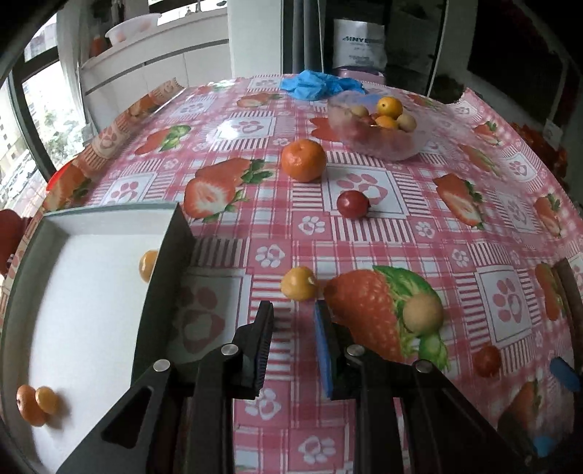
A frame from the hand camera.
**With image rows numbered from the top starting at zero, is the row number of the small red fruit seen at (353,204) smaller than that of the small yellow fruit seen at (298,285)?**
Yes

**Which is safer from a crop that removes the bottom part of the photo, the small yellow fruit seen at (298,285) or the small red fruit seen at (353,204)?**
The small red fruit

